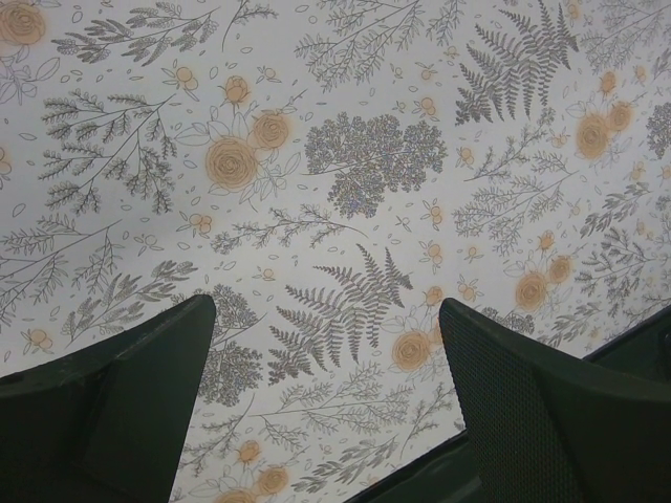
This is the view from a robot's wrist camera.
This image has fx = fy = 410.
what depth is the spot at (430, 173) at 37.2 cm.
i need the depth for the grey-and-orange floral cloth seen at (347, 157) 34.7 cm.
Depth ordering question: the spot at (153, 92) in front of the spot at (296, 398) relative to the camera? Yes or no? Yes.
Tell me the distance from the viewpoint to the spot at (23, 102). 27.5 cm.
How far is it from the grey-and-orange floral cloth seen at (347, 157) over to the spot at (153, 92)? 15.6 cm.
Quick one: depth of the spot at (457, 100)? 36.9 cm.
